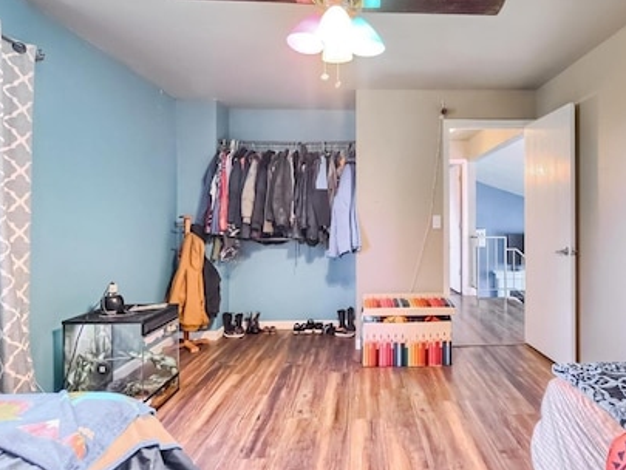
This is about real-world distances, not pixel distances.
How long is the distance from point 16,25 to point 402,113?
103 inches

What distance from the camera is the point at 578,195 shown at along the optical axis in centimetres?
267

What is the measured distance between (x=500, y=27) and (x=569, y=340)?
2.13 meters

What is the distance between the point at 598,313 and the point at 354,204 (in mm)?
2082

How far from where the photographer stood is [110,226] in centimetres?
314

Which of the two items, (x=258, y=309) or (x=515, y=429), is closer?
(x=515, y=429)

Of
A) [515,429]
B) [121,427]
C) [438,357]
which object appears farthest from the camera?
[438,357]

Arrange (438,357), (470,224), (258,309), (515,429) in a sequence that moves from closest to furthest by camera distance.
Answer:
(515,429), (438,357), (258,309), (470,224)

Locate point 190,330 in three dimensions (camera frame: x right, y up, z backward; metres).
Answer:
(-1.04, -0.83, -3.90)

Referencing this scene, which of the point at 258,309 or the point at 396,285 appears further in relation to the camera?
the point at 258,309

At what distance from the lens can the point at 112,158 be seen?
312cm

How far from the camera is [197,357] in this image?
3614mm

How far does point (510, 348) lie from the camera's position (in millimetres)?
3370

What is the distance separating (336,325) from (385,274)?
872mm

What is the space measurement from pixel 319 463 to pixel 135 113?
9.36 ft

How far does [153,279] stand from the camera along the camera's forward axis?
3780mm

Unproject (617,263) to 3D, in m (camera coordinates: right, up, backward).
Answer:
(1.84, -0.17, -2.25)

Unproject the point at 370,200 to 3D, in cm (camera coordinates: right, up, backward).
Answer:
(54, 32, -368)

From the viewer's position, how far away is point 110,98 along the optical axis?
311cm

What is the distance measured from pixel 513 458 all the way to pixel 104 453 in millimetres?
1653

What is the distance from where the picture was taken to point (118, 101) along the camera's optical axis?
321 centimetres

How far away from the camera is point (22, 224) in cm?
215
